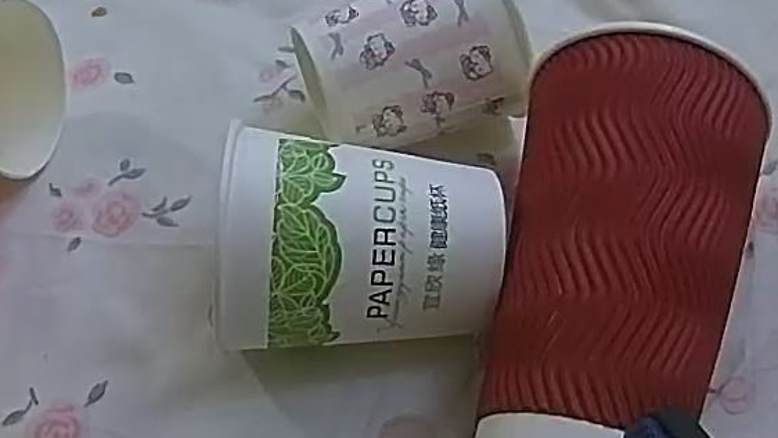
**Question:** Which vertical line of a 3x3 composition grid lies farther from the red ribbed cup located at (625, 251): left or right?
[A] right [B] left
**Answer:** B

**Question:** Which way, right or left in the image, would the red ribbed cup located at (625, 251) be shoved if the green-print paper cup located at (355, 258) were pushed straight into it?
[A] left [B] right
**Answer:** B

